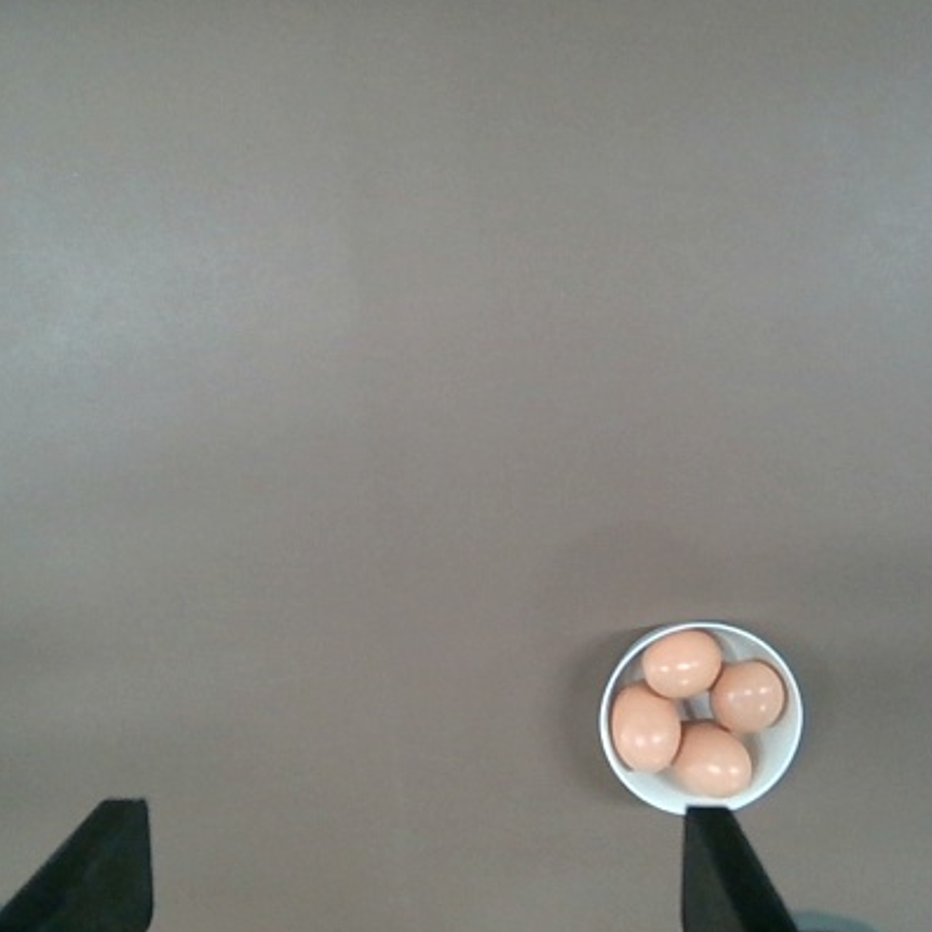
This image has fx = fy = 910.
### how much left or right till im lined up with the brown egg located at (710,766)
(1) right by 144 mm
(2) left by 144 mm
1

### The bowl located at (773,747), left of the hand or right of it?
(1) left
(2) right
2

### 240 mm forward along the gripper axis — would that still leave it short of the brown egg located at (710,766)?
(1) No
(2) Yes
2

### Give the along-axis distance from the fingertip plane to the bowl located at (773,747).
(1) 181 mm
(2) 366 mm
(3) 90 mm
(4) 44 mm
2

